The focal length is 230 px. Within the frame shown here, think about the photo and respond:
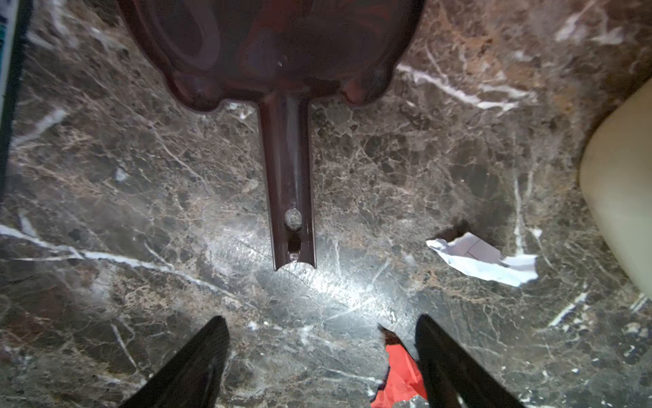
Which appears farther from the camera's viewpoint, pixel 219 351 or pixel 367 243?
pixel 367 243

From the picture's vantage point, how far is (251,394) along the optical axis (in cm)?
20.4

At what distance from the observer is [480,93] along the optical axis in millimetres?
148

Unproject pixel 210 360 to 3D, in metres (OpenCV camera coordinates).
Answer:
(-0.038, 0.052, 0.078)

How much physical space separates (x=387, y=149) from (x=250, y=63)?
0.325 ft

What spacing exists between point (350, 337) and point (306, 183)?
132 mm

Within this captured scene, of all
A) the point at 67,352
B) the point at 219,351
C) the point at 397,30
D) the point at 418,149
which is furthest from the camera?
the point at 67,352

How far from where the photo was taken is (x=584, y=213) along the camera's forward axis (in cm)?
17.3

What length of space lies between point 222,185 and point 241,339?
4.79 inches

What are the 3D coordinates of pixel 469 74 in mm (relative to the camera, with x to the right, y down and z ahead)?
(95, -73, 145)

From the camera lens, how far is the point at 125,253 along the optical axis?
0.165 metres

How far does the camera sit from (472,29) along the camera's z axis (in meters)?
0.139

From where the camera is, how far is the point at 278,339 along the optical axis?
0.625ft

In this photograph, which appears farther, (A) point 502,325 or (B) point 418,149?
(A) point 502,325

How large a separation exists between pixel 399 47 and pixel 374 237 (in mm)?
115

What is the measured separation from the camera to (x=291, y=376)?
0.201 metres

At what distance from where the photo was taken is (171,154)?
0.491 feet

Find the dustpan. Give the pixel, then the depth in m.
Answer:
(282, 70), 0.135 m
